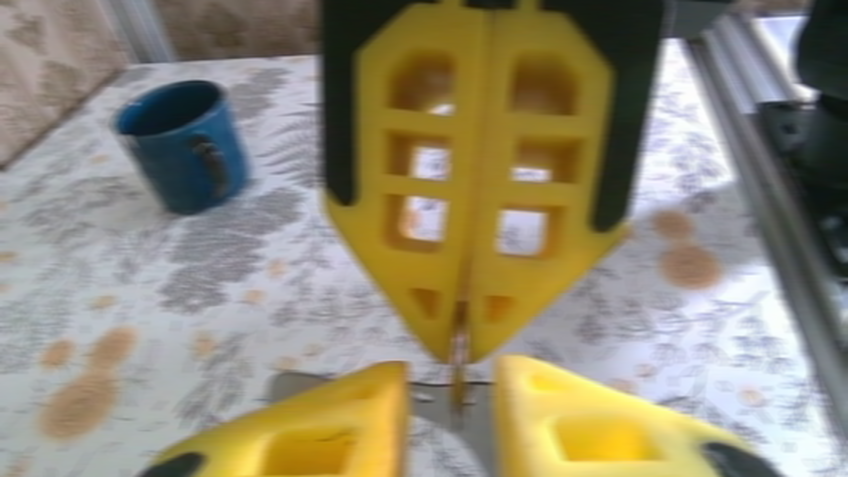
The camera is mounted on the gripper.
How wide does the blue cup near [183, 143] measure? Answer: Approximately 3.3 inches.
